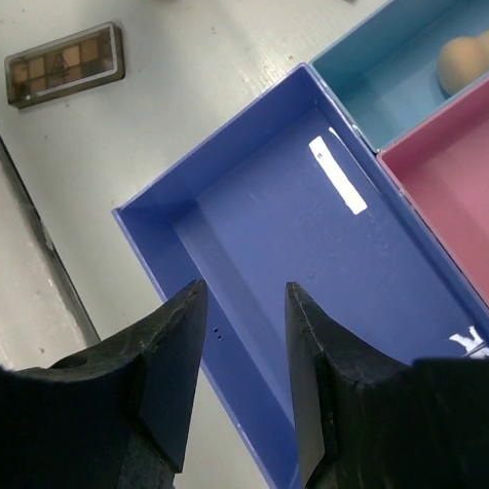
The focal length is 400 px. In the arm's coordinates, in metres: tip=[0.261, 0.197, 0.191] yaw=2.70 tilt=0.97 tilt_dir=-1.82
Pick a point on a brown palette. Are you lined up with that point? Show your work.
Brown palette: pixel (80, 62)
Spot straight below the gripper: (312, 280)
Offset right in the picture ≈ -0.220 m
Offset up in the picture ≈ 0.205 m
Picture right, in the arm's axes = (cos(yaw), sin(yaw)) = (cos(2.70), sin(2.70)) = (-0.904, 0.427)
Picture up, in the arm's axes = (-sin(yaw), cos(yaw)) = (-0.427, -0.904)
Move = offset right × picture right + offset up × picture up = -0.220 × (-0.904, 0.427) + 0.205 × (-0.427, -0.904) = (0.111, -0.279) m
Target = tip + move = (0.261, 0.197) + (0.111, -0.279) = (0.372, -0.082) m
Length of the move = √(0.111² + (-0.279)²) = 0.300 m
Lined up (within 0.02 m)? 0.300 ≥ 0.02, so no
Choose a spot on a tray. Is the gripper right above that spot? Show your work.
Tray: pixel (379, 70)
Spot straight below the gripper: (312, 280)
Offset right in the picture ≈ 0.054 m
Offset up in the picture ≈ 0.160 m
Picture right, in the arm's axes = (cos(yaw), sin(yaw)) = (cos(2.70), sin(2.70)) = (-0.904, 0.427)
Picture up, in the arm's axes = (-sin(yaw), cos(yaw)) = (-0.427, -0.904)
Move = offset right × picture right + offset up × picture up = 0.054 × (-0.904, 0.427) + 0.160 × (-0.427, -0.904) = (-0.117, -0.122) m
Target = tip + move = (0.261, 0.197) + (-0.117, -0.122) = (0.144, 0.075) m
Length of the move = √((-0.117)² + (-0.122)²) = 0.169 m
Lined up (within 0.02 m)? 0.169 ≥ 0.02, so no
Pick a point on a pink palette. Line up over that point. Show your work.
Pink palette: pixel (487, 171)
Spot straight below the gripper: (312, 280)
Offset right in the picture ≈ 0.126 m
Offset up in the picture ≈ 0.078 m
Picture right, in the arm's axes = (cos(yaw), sin(yaw)) = (cos(2.70), sin(2.70)) = (-0.904, 0.427)
Picture up, in the arm's axes = (-sin(yaw), cos(yaw)) = (-0.427, -0.904)
Move = offset right × picture right + offset up × picture up = 0.126 × (-0.904, 0.427) + 0.078 × (-0.427, -0.904) = (-0.147, -0.017) m
Target = tip + move = (0.261, 0.197) + (-0.147, -0.017) = (0.114, 0.180) m
Length of the move = √((-0.147)² + (-0.017)²) = 0.148 m
Lined up already (within 0.02 m)? 0.148 ≥ 0.02, so no
